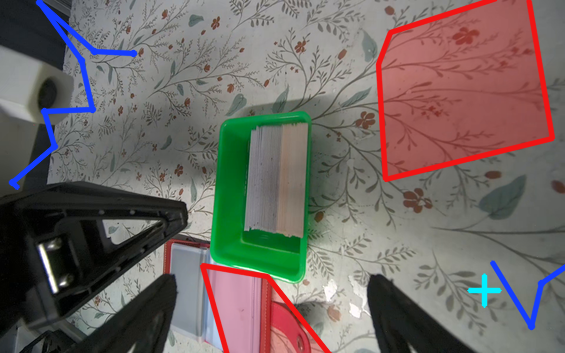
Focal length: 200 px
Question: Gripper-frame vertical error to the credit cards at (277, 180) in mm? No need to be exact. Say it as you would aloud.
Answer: Eight millimetres up.

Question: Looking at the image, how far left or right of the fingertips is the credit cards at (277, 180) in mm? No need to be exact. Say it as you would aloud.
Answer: Five millimetres to the right.

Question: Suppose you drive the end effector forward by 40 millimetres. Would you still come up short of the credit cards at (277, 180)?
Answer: Yes.

